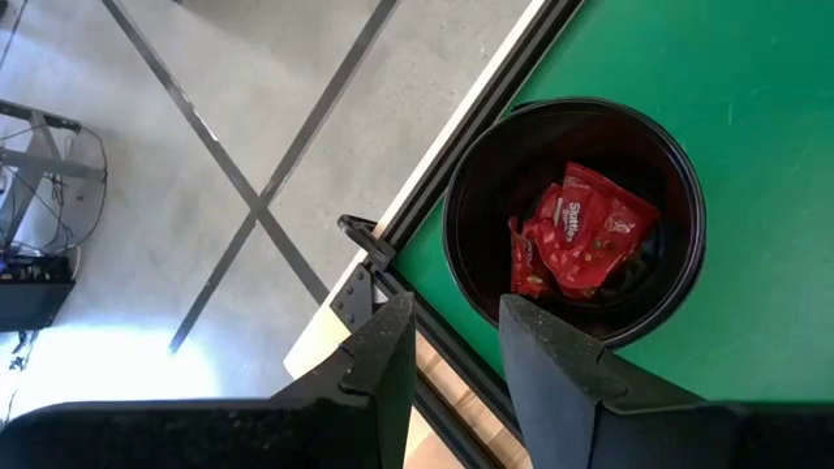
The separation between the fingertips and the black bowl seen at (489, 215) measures 21.0 centimeters.
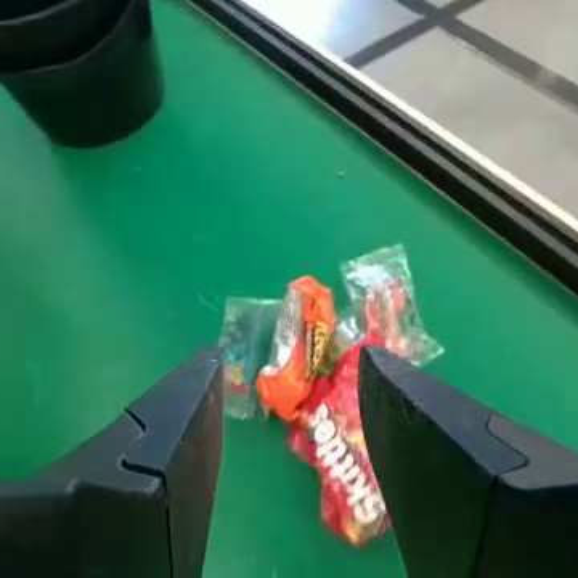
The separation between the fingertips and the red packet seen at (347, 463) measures 14.6 centimeters.
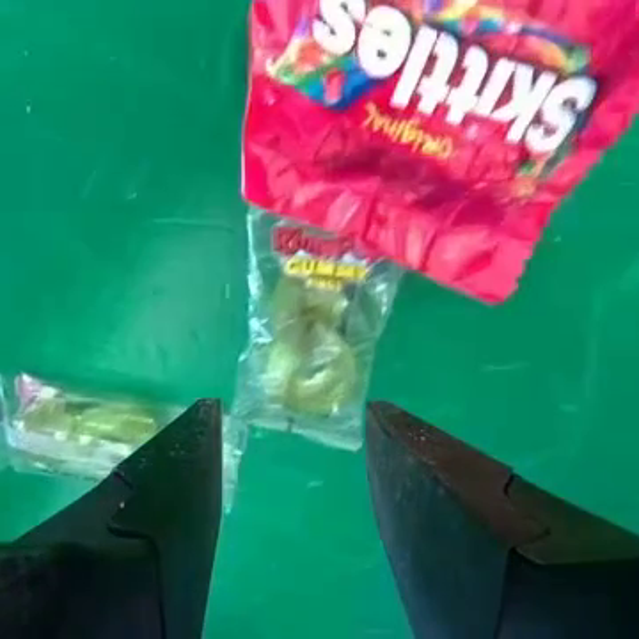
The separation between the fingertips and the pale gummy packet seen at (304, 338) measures 4.2 centimeters.
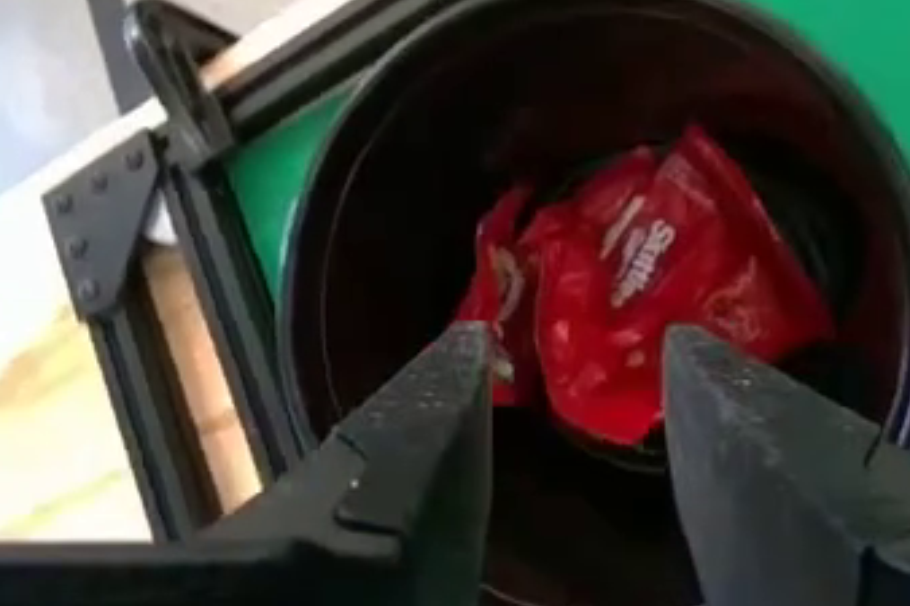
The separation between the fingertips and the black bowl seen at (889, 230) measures 10.0 centimeters.
